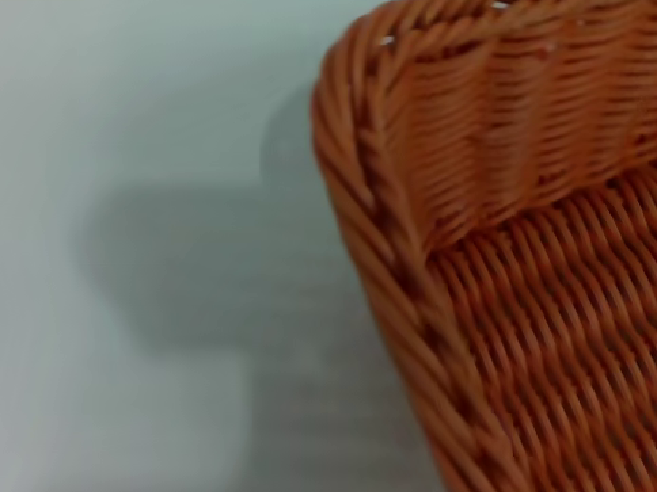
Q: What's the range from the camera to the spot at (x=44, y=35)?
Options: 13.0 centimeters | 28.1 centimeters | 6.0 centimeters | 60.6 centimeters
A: 28.1 centimeters
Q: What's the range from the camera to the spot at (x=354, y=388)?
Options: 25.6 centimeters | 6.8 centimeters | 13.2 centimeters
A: 25.6 centimeters
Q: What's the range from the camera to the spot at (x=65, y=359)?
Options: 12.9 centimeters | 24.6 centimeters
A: 24.6 centimeters
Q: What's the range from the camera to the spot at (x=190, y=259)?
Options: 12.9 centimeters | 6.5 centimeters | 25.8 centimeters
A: 25.8 centimeters
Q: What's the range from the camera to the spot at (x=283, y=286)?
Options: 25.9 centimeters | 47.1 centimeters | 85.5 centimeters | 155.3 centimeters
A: 25.9 centimeters
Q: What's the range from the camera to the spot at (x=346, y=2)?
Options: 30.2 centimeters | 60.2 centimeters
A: 30.2 centimeters
